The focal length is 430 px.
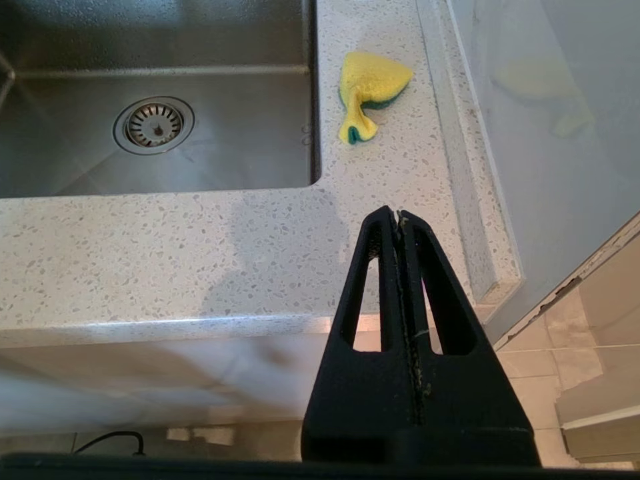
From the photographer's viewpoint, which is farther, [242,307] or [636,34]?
[242,307]

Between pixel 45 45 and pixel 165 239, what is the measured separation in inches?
21.50

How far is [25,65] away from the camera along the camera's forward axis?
69.6 cm

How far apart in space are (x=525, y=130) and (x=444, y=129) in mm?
111

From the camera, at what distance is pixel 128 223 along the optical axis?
1.050 ft

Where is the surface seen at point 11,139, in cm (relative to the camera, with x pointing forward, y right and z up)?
(66.2, -44.7, 14.7)

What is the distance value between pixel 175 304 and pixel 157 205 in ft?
0.262

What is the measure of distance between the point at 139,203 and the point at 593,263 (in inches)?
11.70

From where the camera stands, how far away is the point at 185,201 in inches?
12.88

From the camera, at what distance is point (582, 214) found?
0.190m

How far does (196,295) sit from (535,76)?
24.7cm

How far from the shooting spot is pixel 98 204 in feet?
1.077

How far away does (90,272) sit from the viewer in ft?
1.001

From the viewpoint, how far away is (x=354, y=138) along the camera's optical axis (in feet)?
1.141

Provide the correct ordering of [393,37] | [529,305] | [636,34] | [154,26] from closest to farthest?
[636,34] < [529,305] < [393,37] < [154,26]

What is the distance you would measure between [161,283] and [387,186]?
0.581ft

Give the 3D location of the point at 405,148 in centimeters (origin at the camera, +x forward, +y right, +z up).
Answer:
(34.8, 7.1, 7.5)

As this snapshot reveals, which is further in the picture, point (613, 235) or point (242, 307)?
point (242, 307)

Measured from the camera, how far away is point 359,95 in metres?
0.346

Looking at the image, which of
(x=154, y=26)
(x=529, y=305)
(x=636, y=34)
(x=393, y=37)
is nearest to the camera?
(x=636, y=34)

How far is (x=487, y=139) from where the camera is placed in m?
0.297

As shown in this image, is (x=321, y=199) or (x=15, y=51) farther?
(x=15, y=51)

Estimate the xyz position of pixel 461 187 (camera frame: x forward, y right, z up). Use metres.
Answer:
(0.310, 0.105, 0.039)
